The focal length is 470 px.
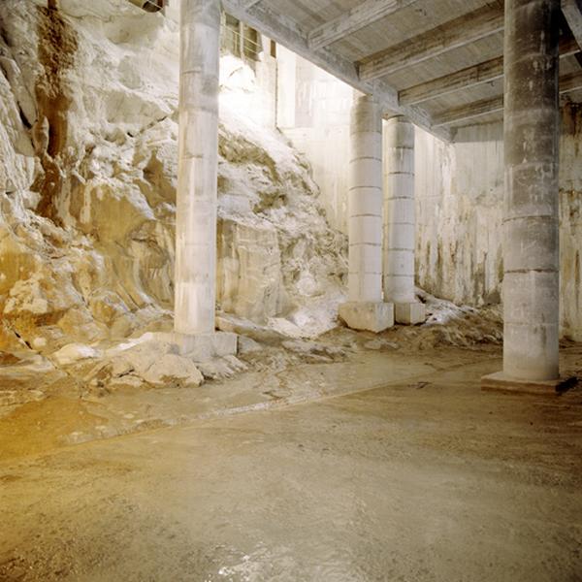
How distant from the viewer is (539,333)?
693 cm

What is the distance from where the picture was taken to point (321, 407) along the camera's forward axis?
5.93 meters

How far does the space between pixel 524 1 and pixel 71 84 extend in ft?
32.4

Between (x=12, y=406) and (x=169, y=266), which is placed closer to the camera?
(x=12, y=406)

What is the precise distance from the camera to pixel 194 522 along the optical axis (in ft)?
9.28

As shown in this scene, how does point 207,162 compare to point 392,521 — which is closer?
point 392,521

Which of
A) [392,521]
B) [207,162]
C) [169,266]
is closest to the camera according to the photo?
[392,521]

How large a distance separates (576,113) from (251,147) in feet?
32.7

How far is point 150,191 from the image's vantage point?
1179cm

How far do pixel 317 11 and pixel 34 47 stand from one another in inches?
261

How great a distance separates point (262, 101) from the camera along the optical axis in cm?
1750

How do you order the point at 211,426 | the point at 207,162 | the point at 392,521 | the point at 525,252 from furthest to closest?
the point at 207,162
the point at 525,252
the point at 211,426
the point at 392,521

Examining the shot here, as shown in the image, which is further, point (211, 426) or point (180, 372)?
point (180, 372)

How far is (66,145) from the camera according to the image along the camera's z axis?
11.1 meters

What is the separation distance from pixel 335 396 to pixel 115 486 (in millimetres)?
3836

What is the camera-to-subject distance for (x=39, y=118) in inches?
423

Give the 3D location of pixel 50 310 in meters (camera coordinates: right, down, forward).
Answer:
(-4.77, 0.40, 9.33)

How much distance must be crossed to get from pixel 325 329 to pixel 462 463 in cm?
944

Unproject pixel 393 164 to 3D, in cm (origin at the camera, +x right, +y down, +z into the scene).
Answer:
(320, -396, 1467)

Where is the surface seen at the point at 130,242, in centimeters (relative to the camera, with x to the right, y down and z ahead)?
(-384, -115, 1123)

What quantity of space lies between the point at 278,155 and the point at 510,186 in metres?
10.2

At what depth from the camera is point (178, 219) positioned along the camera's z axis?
9.08 meters

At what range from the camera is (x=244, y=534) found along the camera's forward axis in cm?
268
